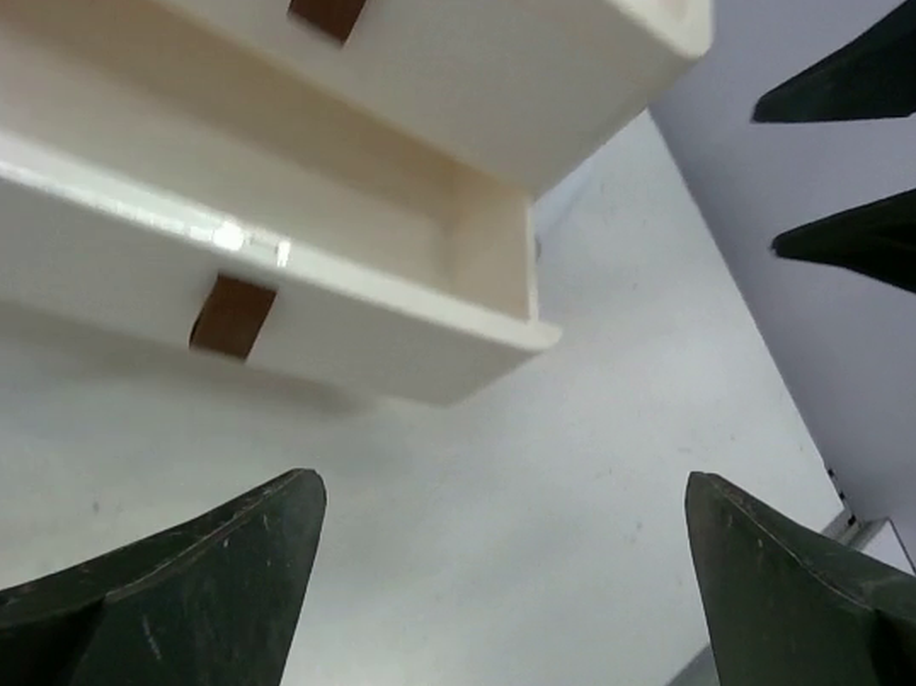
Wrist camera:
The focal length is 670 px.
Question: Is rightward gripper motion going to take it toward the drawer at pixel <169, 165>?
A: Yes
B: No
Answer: B

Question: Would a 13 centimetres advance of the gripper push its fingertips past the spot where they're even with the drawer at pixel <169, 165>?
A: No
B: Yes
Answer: A

